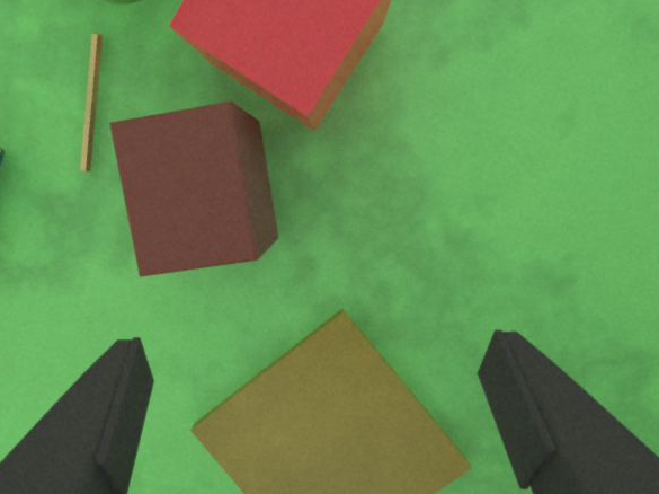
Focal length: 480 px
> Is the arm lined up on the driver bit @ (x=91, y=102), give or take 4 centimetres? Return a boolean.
False
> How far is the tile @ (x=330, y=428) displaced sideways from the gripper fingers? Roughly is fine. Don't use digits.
Right: one centimetre
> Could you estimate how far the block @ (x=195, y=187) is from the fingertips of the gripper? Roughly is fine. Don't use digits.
Seven centimetres
